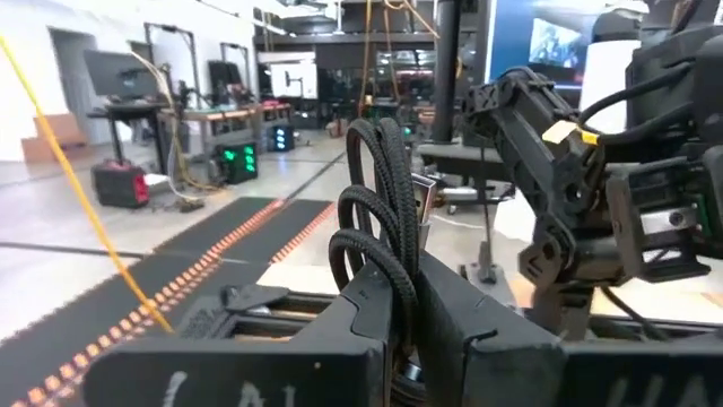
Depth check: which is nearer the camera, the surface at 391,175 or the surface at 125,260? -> That would be the surface at 391,175.
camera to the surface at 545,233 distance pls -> The surface at 545,233 sits about 0.37 metres away.
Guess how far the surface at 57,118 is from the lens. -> That's 4.25 metres.
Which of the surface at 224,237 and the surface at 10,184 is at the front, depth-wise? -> The nearer one is the surface at 224,237.
